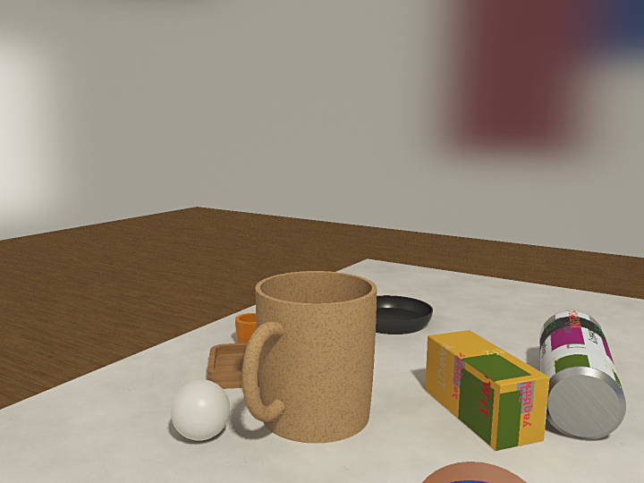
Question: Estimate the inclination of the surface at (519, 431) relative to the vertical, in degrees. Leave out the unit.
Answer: 0

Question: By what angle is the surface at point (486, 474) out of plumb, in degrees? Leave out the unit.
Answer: 86

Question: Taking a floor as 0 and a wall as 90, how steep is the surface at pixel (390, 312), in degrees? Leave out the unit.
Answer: 0

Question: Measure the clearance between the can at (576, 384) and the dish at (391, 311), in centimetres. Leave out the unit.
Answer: 12

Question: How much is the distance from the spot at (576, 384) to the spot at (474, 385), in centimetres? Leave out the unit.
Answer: 7

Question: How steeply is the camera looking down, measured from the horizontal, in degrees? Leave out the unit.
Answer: 12

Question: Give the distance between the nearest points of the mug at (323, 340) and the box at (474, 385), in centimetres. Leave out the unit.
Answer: 5

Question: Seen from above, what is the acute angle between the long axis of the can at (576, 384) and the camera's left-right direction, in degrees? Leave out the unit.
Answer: 71

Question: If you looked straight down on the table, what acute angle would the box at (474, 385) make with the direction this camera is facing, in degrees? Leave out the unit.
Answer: 20

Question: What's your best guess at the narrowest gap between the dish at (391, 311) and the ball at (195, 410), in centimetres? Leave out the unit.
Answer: 22

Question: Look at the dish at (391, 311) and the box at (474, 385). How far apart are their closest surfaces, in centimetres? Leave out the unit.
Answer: 11

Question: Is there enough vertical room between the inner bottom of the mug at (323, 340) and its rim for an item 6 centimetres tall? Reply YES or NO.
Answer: YES

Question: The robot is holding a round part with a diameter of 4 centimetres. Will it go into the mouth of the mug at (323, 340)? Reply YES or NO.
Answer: YES

